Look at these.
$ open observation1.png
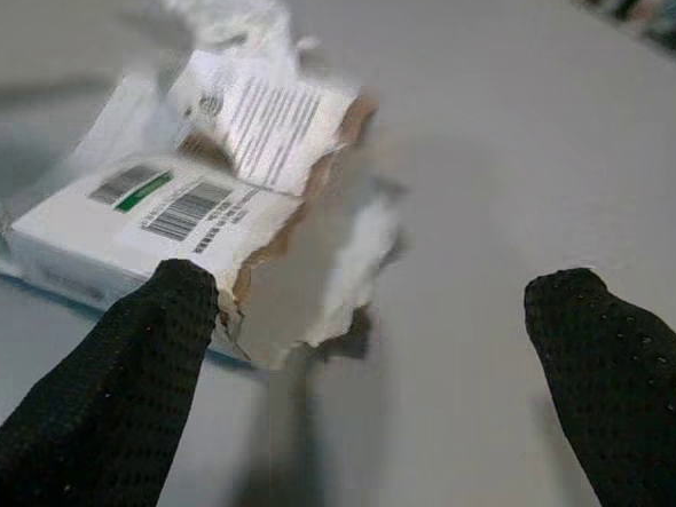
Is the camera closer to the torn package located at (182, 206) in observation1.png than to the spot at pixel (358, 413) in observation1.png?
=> No
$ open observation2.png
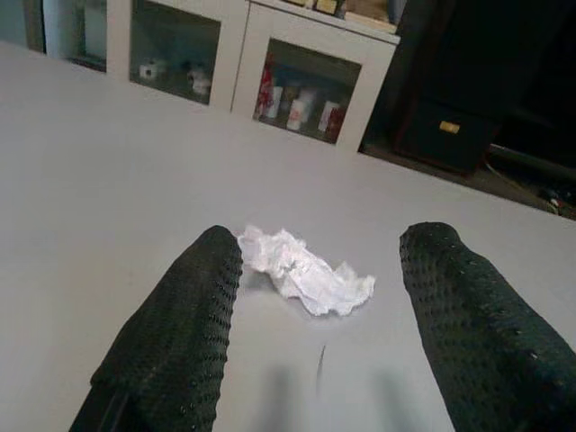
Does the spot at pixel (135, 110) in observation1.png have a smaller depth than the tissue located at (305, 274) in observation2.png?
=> Yes
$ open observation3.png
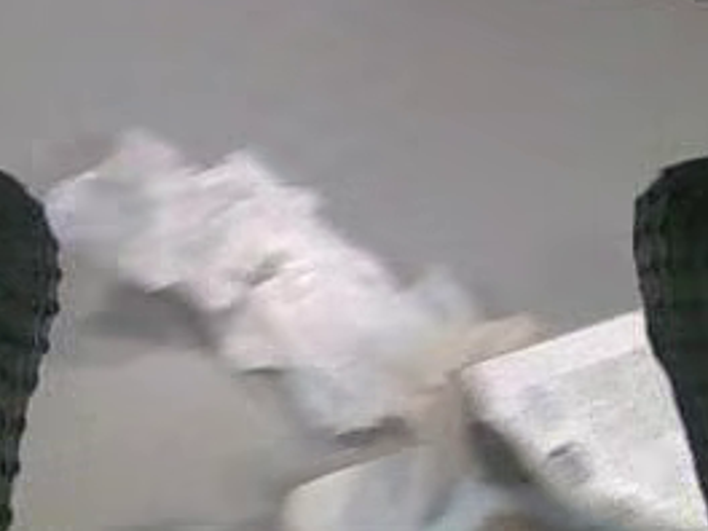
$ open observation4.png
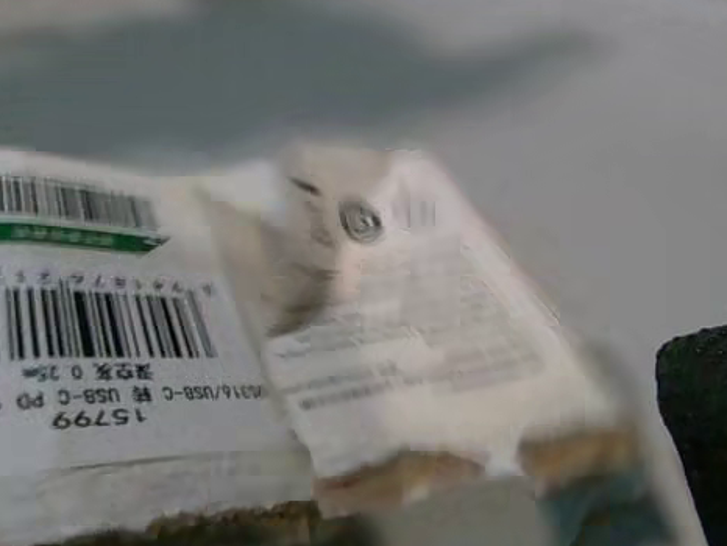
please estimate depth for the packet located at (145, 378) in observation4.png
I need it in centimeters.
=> 7.6
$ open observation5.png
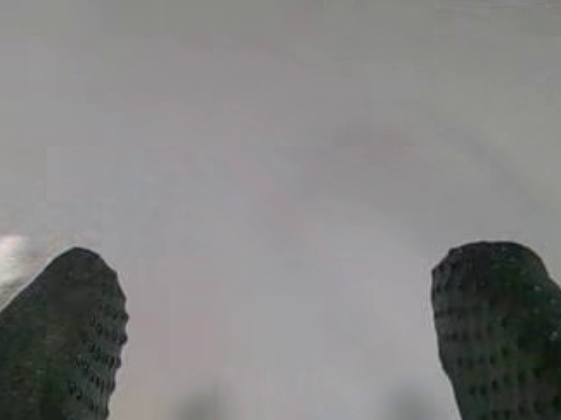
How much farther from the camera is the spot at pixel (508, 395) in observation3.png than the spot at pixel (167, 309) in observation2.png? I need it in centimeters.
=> 14.1
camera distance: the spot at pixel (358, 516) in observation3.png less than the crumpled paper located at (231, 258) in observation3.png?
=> Yes
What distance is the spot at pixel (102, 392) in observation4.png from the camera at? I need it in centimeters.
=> 7.1
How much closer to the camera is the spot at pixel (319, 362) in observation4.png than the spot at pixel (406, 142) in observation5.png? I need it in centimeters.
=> 24.3
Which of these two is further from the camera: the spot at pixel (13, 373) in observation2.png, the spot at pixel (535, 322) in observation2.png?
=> spot at pixel (13, 373) in observation2.png
